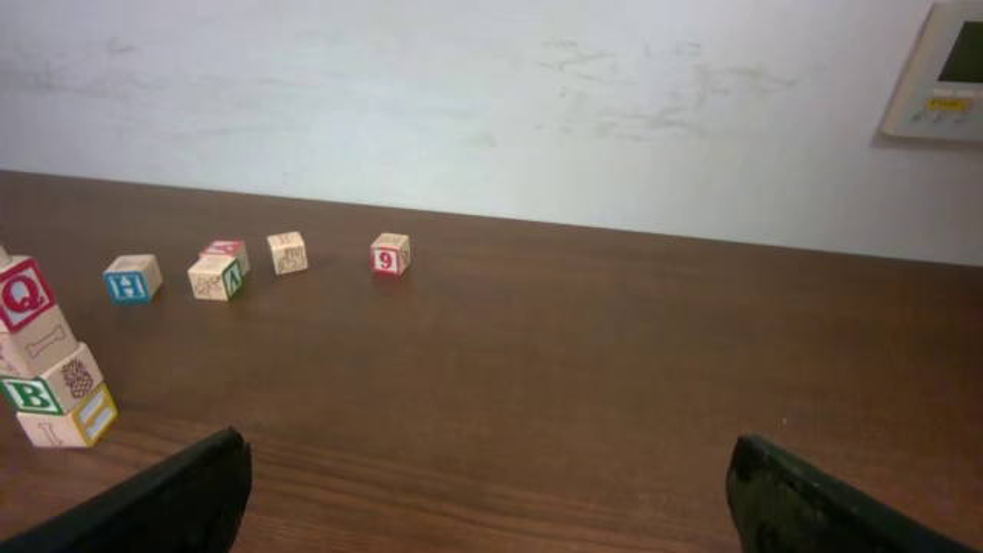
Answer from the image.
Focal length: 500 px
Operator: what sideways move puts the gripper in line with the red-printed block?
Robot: 9.7 cm to the left
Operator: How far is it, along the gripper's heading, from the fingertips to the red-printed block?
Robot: ~38.0 cm
